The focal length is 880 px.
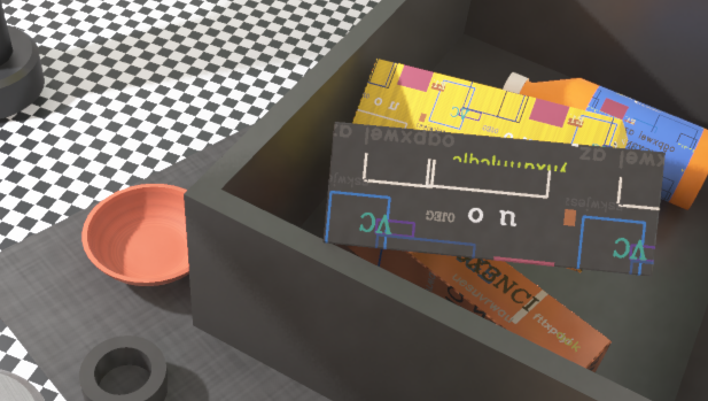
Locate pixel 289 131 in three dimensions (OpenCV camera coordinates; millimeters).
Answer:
(-38, -41, 528)

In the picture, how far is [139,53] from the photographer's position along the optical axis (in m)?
0.74

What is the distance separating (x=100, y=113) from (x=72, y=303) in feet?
0.60

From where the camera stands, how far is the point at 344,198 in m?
0.45

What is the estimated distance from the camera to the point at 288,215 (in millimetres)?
587

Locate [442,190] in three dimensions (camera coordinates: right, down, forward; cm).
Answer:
(4.5, -0.5, 44.8)

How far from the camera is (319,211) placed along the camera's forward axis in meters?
0.63

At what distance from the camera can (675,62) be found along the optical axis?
0.71 m

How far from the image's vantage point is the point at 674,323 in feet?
1.93

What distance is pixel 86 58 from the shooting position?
0.73 m

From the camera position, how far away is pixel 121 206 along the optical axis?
599 millimetres

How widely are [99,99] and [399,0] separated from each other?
252mm

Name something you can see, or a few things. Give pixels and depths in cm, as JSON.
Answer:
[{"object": "box", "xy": [495, 198], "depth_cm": 44.5}, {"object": "bowl", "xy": [139, 234], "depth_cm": 59.9}]
